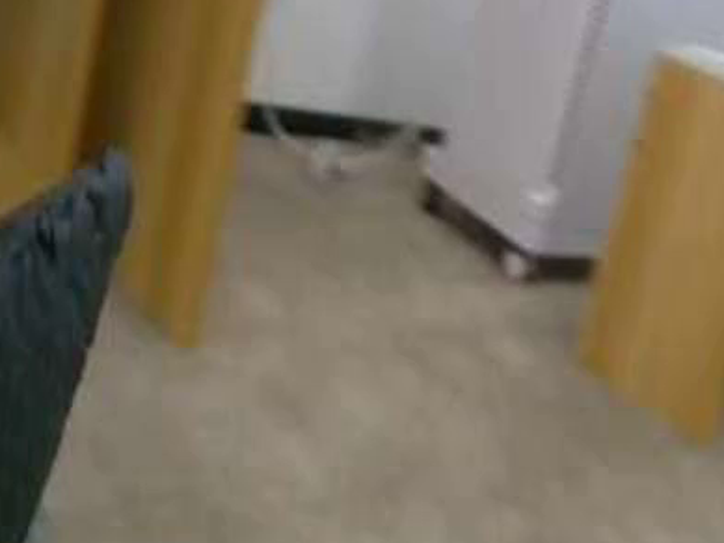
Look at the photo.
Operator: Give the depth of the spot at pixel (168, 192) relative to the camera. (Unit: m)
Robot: 1.057 m
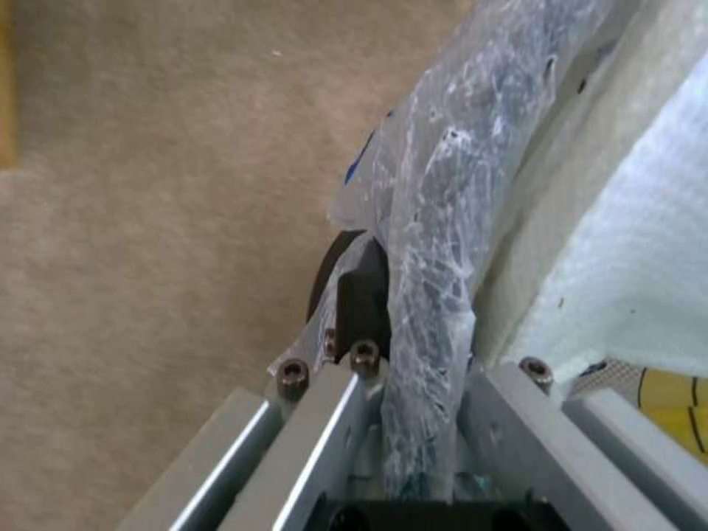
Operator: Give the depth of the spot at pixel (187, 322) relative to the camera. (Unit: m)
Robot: 0.368 m
